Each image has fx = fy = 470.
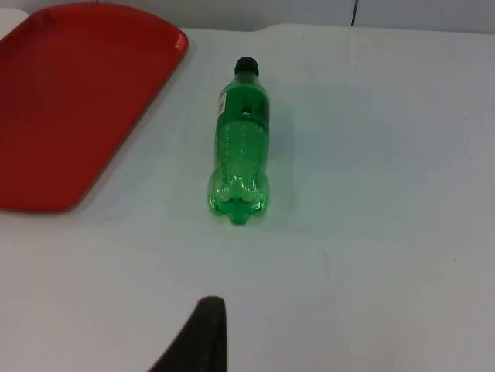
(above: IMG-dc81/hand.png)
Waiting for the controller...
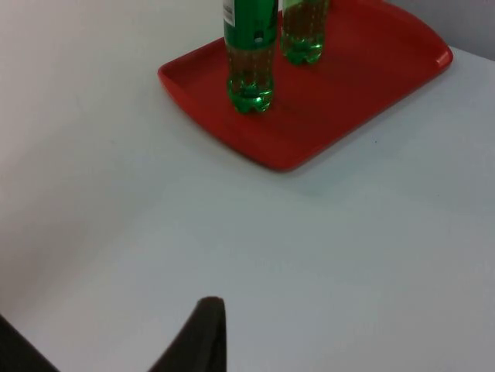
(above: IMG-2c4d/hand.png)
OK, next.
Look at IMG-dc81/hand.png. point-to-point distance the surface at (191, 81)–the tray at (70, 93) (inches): 6.2
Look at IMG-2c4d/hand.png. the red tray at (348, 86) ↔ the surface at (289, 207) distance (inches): 9.0
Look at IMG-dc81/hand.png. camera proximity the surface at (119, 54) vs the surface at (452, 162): surface at (452, 162)
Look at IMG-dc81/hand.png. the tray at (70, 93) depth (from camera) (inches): 24.3
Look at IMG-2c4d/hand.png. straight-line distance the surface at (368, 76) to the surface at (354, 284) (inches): 13.1
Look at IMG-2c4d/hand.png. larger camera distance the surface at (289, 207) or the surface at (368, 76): surface at (368, 76)
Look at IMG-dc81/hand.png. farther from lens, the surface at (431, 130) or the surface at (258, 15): surface at (258, 15)
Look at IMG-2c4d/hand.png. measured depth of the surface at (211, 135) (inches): 22.9
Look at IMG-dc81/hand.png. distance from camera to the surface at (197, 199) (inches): 19.9
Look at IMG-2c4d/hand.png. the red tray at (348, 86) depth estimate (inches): 25.2
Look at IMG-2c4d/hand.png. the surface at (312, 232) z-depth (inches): 19.0
